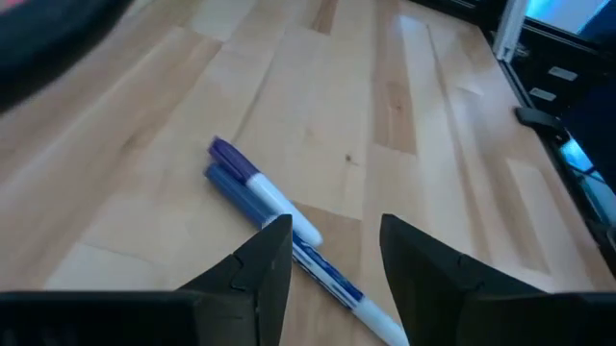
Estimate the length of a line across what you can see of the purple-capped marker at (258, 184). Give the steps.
True size ≈ 8.5 cm
Edges: (213, 142), (320, 242)
Size in pixels = √((320 - 213)² + (242 - 142)²) = 146 px
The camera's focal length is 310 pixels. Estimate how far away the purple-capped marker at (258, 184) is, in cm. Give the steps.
Distance from the camera = focal length · true size / size in pixels = 310 · 8.5 / 146 = 18.0 cm
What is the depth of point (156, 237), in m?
0.151
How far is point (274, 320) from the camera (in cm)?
7.8
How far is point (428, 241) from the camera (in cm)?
8.3
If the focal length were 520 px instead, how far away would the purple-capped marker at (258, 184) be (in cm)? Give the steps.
Distance from the camera = focal length · true size / size in pixels = 520 · 8.5 / 146 = 30.3 cm
